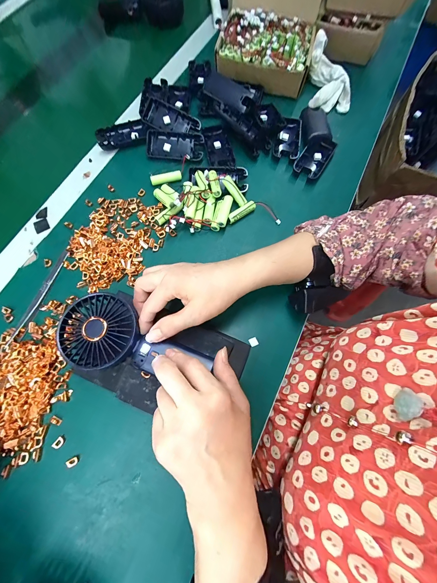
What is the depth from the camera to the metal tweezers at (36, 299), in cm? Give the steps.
Edge pixels: (68, 252), (5, 350)
Real size across the line of sight: about 15.8 cm
Apparent size = sqrt((68 - 5)^2 + (350 - 252)^2) = 117 px
Focal length: about 240 px
Distance from the camera = focal length * real size / apparent size = 240 * 15.8 / 117 = 32.4 cm
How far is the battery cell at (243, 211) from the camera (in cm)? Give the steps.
Edge pixels: (228, 221), (256, 203)
Real size across the line of sight: about 5.1 cm
Apparent size = sqrt((256 - 228)^2 + (221 - 203)^2) = 33 px
Distance from the camera = focal length * real size / apparent size = 240 * 5.1 / 33 = 37.1 cm
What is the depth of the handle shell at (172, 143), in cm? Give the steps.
Edge pixels: (146, 143), (203, 149)
Real size across the line of sight: about 9.4 cm
Apparent size = sqrt((203 - 146)^2 + (149 - 143)^2) = 57 px
Distance from the camera = focal length * real size / apparent size = 240 * 9.4 / 57 = 39.6 cm
